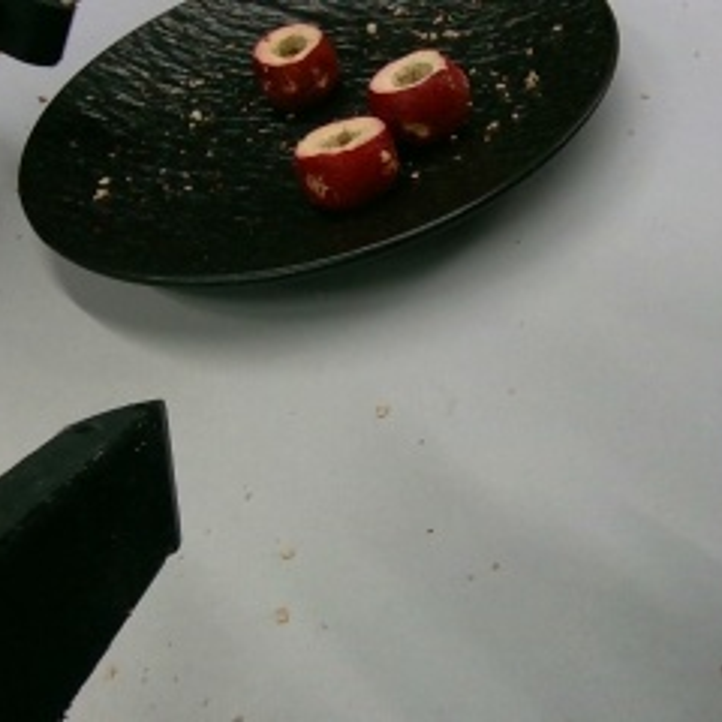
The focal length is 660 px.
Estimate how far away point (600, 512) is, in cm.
13.5
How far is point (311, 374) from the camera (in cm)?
17.2
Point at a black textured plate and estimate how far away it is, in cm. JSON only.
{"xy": [157, 188], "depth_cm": 21.8}
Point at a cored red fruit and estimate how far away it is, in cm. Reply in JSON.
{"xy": [344, 154], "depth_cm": 17.7}
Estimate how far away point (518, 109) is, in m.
0.20
